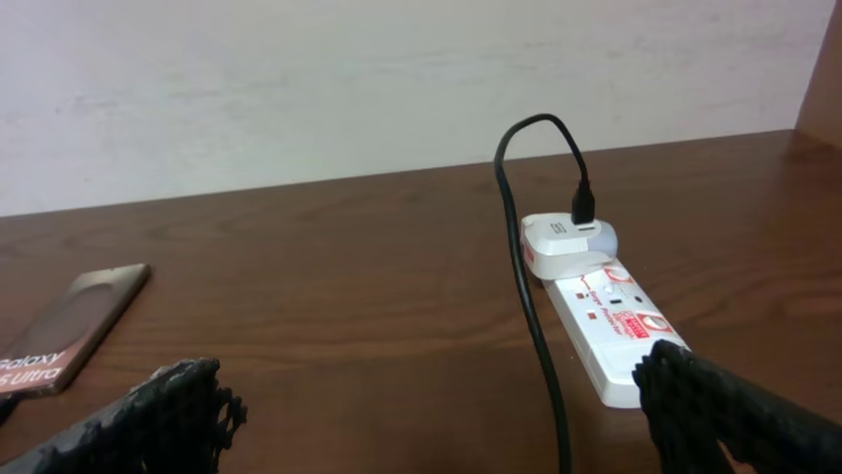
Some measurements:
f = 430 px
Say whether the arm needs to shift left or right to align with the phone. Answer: I'd say left.
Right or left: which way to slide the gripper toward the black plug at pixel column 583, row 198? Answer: The black plug at pixel column 583, row 198? right.
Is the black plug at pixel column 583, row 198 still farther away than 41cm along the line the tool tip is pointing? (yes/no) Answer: No
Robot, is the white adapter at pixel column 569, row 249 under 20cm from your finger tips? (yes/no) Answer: No
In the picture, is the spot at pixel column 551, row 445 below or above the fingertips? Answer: The spot at pixel column 551, row 445 appears below the fingertips in the picture.
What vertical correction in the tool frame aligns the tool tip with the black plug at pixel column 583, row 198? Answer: Shift 4.0cm down.
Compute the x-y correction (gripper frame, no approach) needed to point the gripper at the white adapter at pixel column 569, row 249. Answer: Move 11.5cm right and 7.5cm down.
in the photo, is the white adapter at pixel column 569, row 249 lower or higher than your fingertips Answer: In the photo, the white adapter at pixel column 569, row 249 appears higher than the fingertips.
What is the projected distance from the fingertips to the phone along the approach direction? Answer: About 19.4cm, forward only.
